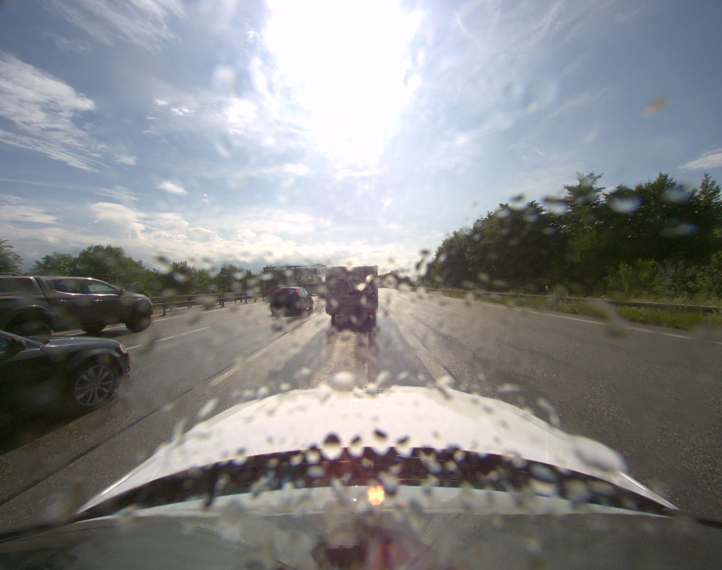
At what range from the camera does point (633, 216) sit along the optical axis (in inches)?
764

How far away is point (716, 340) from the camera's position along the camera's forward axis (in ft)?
22.4

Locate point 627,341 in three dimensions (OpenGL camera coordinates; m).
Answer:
(6.64, -1.45, -6.87)

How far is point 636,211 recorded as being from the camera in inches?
761

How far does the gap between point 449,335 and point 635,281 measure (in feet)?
43.4

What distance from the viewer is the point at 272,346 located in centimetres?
673

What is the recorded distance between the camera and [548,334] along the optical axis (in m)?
7.81

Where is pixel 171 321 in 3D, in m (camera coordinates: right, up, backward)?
(-8.79, -1.69, -12.20)

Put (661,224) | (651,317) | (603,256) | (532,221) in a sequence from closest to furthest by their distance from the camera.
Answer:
(651,317)
(603,256)
(661,224)
(532,221)

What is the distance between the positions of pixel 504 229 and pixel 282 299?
2039 centimetres

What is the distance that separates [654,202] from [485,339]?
829 inches

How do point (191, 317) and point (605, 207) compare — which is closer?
point (191, 317)

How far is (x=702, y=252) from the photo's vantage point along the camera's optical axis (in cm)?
1704

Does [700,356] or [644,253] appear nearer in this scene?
[700,356]

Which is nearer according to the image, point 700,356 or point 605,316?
point 700,356

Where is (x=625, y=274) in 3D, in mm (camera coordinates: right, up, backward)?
(13937, 462, -14524)

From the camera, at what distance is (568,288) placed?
57.5 ft

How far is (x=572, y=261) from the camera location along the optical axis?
18.0 metres

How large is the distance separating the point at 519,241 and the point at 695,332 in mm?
17037

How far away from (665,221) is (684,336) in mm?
17045

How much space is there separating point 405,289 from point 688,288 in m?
58.0

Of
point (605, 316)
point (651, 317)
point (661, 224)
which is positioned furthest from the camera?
point (661, 224)

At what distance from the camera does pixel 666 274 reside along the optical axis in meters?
13.7
